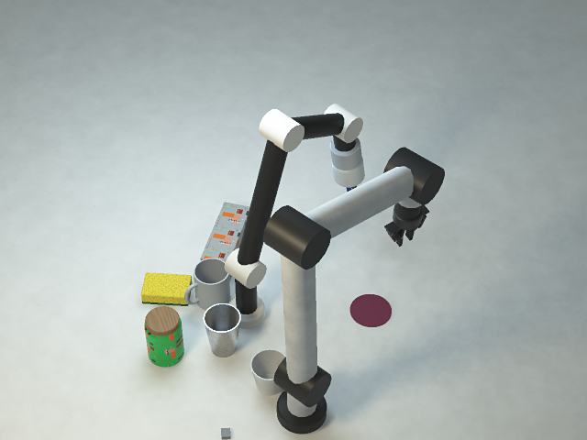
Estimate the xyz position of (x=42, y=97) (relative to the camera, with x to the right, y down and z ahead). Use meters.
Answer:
(-0.734, -0.358, 3.211)

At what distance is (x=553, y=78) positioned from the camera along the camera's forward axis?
3.301 metres

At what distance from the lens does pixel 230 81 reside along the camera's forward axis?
10.743 feet

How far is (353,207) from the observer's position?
2.056 meters

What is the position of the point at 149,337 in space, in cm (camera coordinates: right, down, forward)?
(-32.5, 26.5, 247.2)

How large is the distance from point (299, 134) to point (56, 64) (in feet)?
4.158

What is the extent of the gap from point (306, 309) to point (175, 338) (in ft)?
1.527

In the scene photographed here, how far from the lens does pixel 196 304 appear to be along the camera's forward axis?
2.670 meters

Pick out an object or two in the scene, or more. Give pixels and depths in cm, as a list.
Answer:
- jar (164, 336): 245.7 cm
- cup (222, 328): 257.8 cm

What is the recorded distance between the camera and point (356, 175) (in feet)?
8.612

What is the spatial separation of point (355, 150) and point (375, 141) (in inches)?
20.92

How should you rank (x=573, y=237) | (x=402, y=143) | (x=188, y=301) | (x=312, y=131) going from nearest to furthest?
(x=312, y=131) → (x=188, y=301) → (x=573, y=237) → (x=402, y=143)

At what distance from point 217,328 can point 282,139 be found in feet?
1.733

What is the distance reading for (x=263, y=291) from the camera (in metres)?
2.703

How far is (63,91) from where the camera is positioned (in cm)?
323.3

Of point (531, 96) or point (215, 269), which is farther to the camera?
point (531, 96)

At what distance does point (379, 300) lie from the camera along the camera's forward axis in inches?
105.55

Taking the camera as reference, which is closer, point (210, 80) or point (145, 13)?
point (210, 80)
